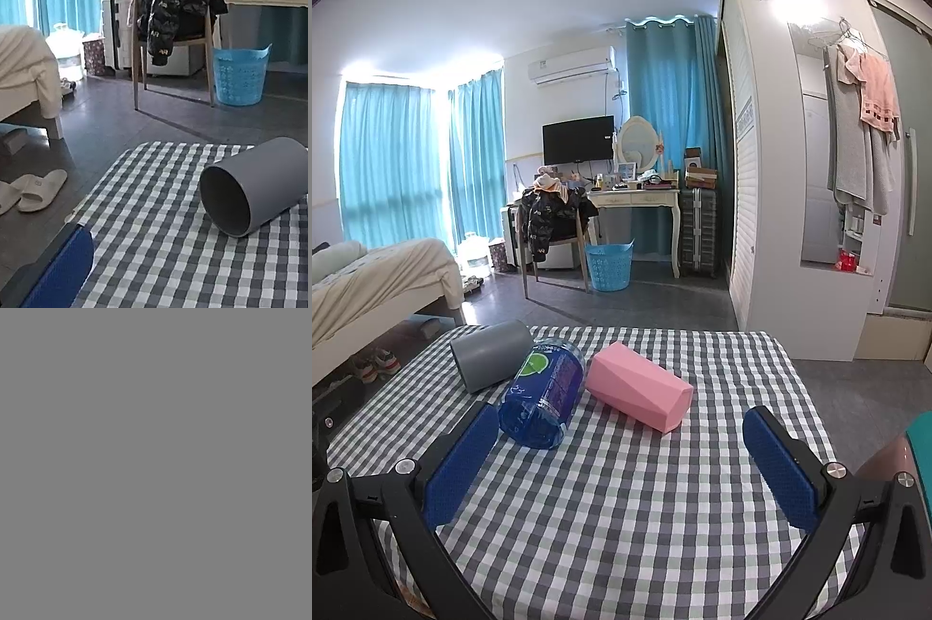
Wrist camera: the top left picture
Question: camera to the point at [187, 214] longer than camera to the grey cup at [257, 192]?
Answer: yes

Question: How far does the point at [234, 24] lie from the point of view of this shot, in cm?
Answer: 256.0 cm

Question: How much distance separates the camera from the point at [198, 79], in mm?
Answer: 2537 mm

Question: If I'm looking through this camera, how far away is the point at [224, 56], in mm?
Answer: 1998 mm

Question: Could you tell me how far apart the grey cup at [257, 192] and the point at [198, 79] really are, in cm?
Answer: 232.9 cm

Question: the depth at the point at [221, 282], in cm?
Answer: 27.3 cm

